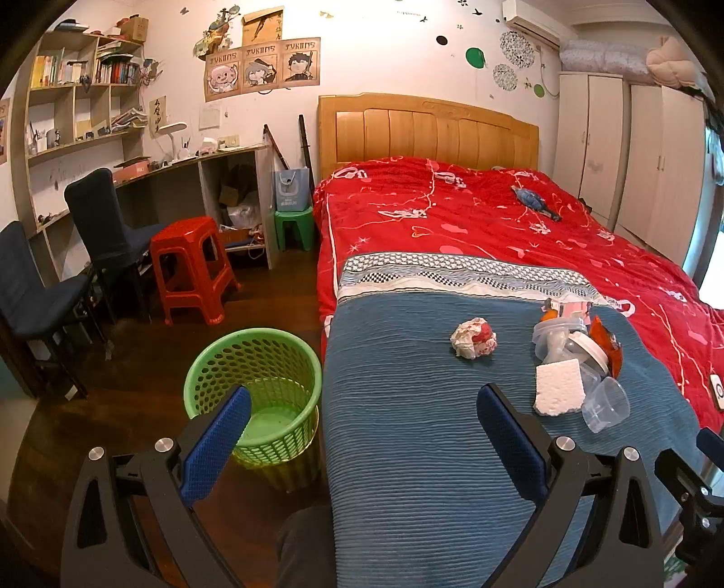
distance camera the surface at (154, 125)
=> The distance from the camera to the surface at (154, 125) comes out to 1.33m.
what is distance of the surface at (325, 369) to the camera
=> The camera sees the surface at (325, 369) at a depth of 0.41m.
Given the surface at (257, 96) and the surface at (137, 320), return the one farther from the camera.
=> Of the pair the surface at (257, 96) and the surface at (137, 320), the one farther out is the surface at (257, 96).
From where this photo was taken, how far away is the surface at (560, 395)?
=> The camera is separated from the surface at (560, 395) by 0.25m.
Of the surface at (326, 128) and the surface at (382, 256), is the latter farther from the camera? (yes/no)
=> No.
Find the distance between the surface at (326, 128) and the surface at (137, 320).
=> The surface at (326, 128) and the surface at (137, 320) are 1.66m apart.
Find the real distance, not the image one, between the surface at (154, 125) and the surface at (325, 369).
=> The segment joining the surface at (154, 125) and the surface at (325, 369) has a length of 2.32m.
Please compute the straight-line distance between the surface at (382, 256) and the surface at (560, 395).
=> The distance from the surface at (382, 256) to the surface at (560, 395) is 0.47m.
